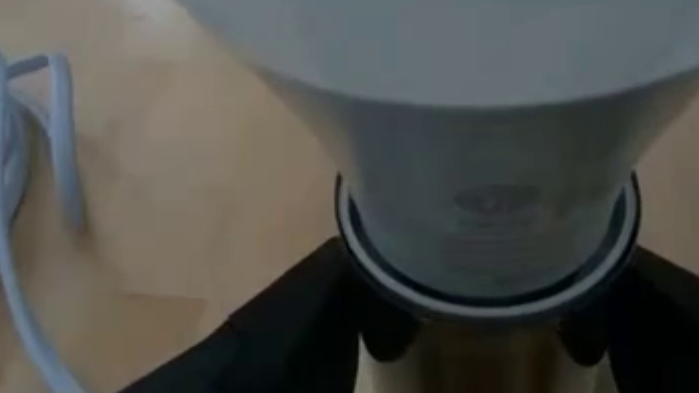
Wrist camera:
Prompt: Tell me the distance from the viewpoint to pixel 319,158. Give it in inches.
Response: 8.0 inches

Prompt: Tell me the distance from the viewpoint to pixel 411,232. Give it in inches.
Response: 2.8 inches

Prompt: Tell me the distance from the viewpoint to pixel 222,117. Give it in inches.
Response: 8.7 inches

Prompt: Tell me the distance from the viewpoint to pixel 466,35. Give it in inches.
Response: 1.8 inches

Prompt: Tell me the distance from the viewpoint to pixel 39,196. Give it in inches.
Response: 8.2 inches

